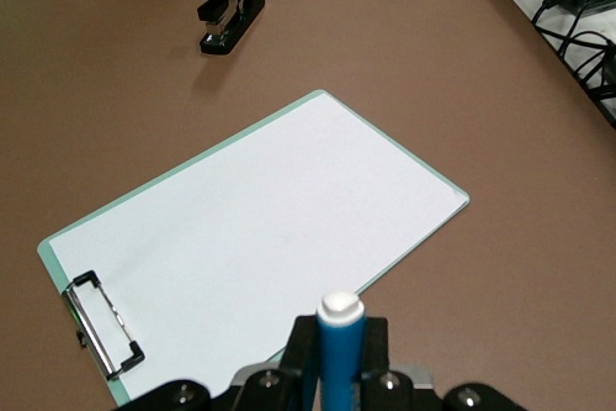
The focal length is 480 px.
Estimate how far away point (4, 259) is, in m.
0.395
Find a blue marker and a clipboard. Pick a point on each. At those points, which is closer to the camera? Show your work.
Blue marker: at (340, 311), depth ≈ 15.0 cm
Clipboard: at (307, 204), depth ≈ 42.8 cm
Comparison: 15.0 < 42.8
Closer to the camera: blue marker
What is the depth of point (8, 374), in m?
0.330
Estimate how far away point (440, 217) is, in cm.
41.6
